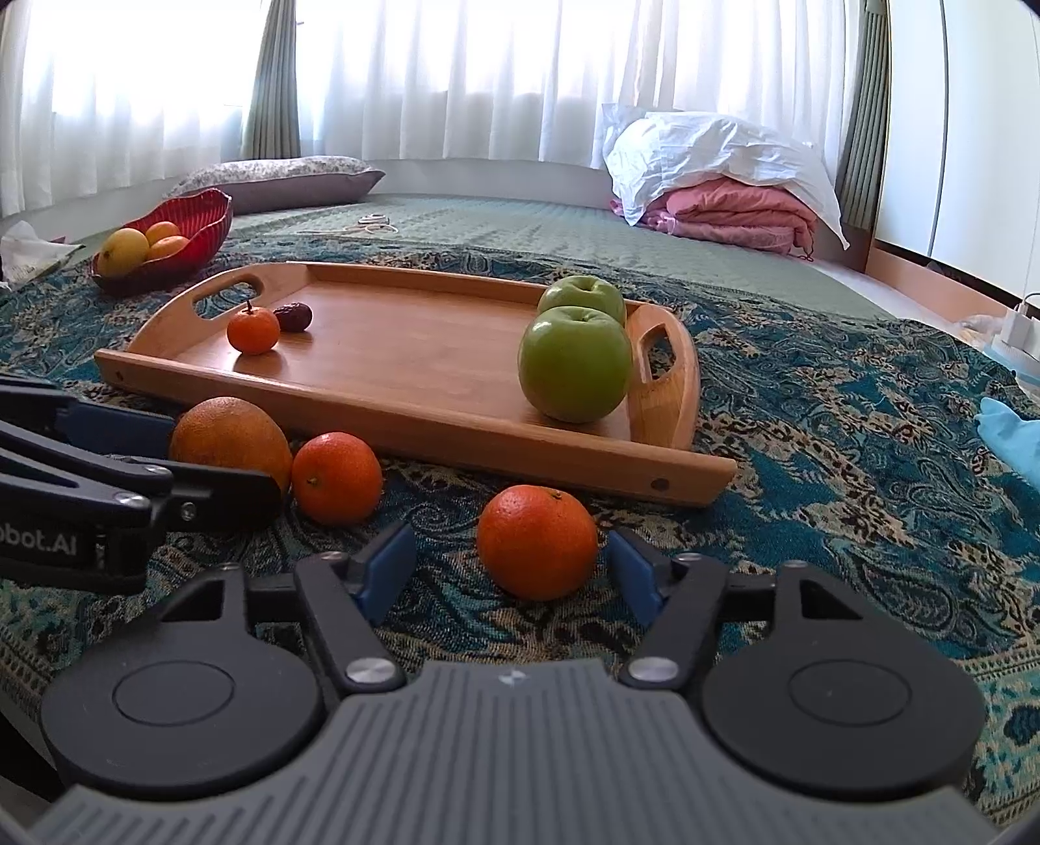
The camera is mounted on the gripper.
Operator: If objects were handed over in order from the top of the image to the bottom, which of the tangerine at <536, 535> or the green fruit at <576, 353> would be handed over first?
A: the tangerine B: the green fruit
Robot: B
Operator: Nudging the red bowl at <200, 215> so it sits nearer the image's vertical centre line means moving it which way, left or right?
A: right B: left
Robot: A
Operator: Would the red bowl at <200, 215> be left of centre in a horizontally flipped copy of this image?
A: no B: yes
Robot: A
